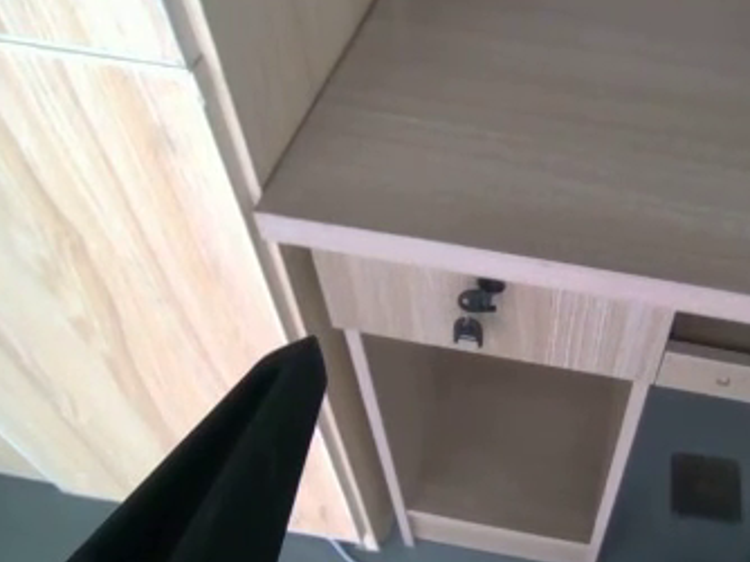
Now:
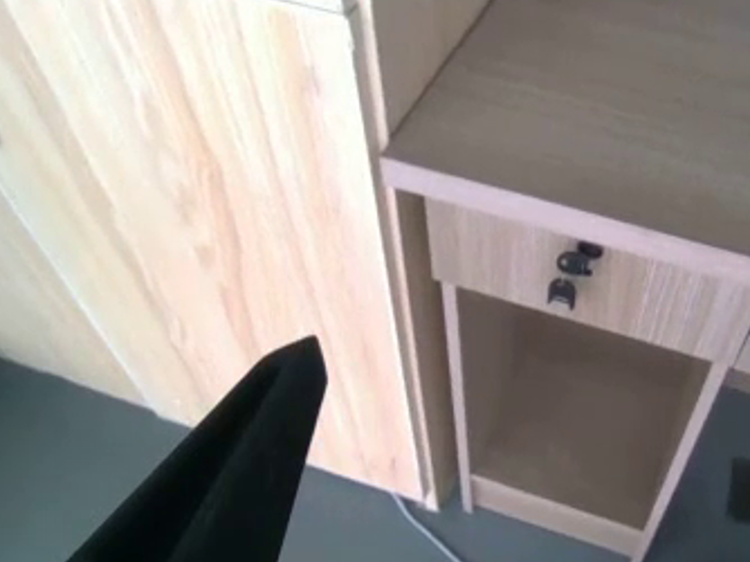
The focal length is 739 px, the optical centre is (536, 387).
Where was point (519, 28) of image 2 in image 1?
[390, 55]
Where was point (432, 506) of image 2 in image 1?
[371, 546]
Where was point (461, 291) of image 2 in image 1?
[365, 336]
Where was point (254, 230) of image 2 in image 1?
[131, 297]
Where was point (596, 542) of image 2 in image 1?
[543, 560]
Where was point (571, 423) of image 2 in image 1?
[503, 443]
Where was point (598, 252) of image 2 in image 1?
[500, 287]
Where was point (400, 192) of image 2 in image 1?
[283, 245]
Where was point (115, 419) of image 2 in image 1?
[18, 498]
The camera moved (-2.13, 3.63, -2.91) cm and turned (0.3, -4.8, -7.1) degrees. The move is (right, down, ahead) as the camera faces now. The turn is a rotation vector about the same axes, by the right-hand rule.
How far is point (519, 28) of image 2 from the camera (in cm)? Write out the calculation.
In image 1: (390, 55)
Lens distortion: small
Corrected for the turn = (390, 55) rotated by (-0.3, 4.8, 7.1) degrees = (495, 52)
Shift in x = 495 - 519 = -24 px
Pixels from centre = 495 - 536 = -41 px
Depth = (focal length * move right - pixels from centre * move ahead) / shift = (739 * (-2.13) - (-41) * (-2.91)) / (-24) = (-1574.07 - 119.31) / (-24) = -1693.38 / (-24) = 70.6 cm
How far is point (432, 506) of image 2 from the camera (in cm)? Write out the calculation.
In image 1: (371, 546)
Lens distortion: small
Corrected for the turn = (371, 546) rotated by (-0.3, 4.8, 7.1) degrees = (416, 530)
Shift in y = 530 - 506 = 24 px
Pixels from centre = 530 - 387 = 143 px
Depth = (focal length * move down - pixels from centre * move ahead) / shift = (739 * 3.63 - 143 * (-2.91)) / 24 = (2682.57 - (-416.13)) / 24 = 3098.7 / 24 = 129.1 cm
